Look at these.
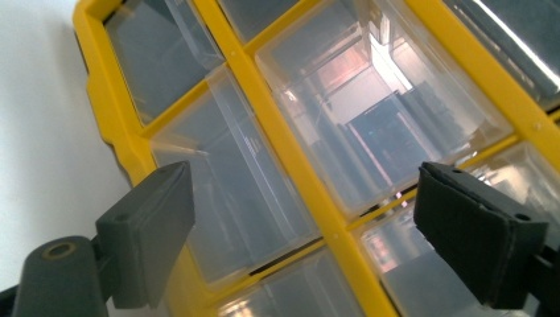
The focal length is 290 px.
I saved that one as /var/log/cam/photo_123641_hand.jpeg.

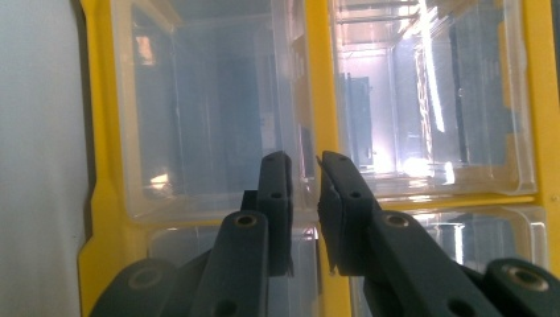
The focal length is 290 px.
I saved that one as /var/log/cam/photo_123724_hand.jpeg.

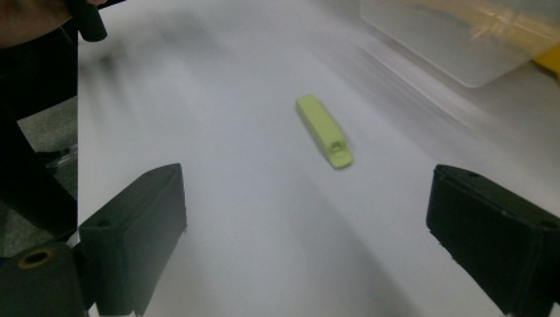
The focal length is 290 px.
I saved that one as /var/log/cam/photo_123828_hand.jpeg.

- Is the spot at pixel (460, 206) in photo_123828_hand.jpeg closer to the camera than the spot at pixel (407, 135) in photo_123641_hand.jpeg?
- Yes.
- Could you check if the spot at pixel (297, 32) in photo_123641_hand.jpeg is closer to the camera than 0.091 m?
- No.
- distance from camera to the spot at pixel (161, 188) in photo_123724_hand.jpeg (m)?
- Roughly 0.125 m.
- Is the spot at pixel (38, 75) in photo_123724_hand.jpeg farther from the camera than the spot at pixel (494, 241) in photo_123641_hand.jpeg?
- Yes.
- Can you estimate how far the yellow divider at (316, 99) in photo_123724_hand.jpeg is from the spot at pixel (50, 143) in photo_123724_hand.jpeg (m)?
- Roughly 0.109 m.
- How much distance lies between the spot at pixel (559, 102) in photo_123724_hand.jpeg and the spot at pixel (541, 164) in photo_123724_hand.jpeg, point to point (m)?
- Roughly 0.027 m.
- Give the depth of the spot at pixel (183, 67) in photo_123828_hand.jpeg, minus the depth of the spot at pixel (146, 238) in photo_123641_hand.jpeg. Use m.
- 0.207 m.
